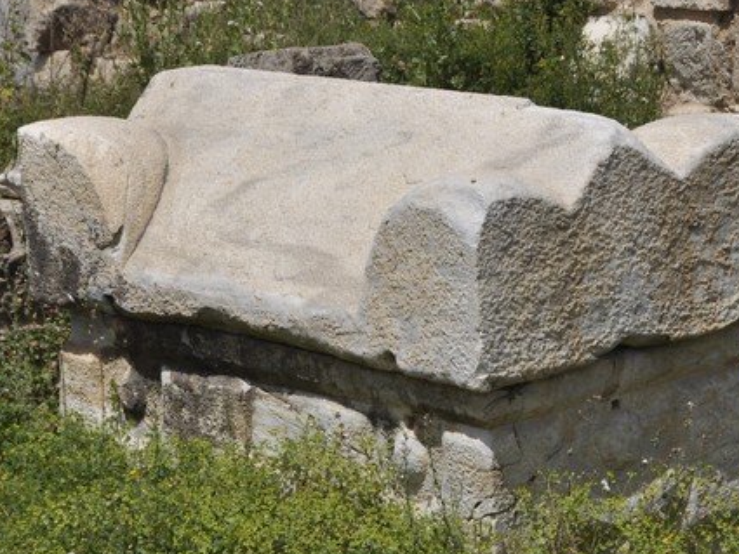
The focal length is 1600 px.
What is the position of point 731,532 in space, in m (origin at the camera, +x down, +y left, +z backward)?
(0.63, -0.89, -3.92)

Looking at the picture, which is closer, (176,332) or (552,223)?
(552,223)

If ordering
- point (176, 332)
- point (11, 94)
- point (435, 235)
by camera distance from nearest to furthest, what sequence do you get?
point (435, 235)
point (176, 332)
point (11, 94)

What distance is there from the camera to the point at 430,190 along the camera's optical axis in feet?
12.3

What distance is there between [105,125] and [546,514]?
1789mm

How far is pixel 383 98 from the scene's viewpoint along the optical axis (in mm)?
4611

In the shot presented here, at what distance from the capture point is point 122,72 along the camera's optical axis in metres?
7.32

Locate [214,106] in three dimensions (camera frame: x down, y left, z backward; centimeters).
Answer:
(-52, 48, -491)

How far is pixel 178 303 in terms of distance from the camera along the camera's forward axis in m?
4.33

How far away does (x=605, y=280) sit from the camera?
3918 mm

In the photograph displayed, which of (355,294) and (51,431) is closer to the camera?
(355,294)

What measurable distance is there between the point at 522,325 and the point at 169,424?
4.10ft

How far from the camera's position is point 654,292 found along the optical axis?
401 centimetres

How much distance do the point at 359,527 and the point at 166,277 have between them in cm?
104

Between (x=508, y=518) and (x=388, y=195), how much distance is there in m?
0.92

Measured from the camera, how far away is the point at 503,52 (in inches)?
278

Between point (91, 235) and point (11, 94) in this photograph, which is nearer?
point (91, 235)

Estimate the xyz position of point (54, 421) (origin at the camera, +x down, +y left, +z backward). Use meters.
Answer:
(0.43, 0.94, -4.77)

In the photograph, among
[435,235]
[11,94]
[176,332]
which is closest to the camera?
[435,235]

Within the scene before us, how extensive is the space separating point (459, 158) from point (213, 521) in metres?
1.18

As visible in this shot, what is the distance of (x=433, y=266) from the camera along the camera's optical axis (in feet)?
12.2

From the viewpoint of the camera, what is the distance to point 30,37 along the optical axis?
900 cm

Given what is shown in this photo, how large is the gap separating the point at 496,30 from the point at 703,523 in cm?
344
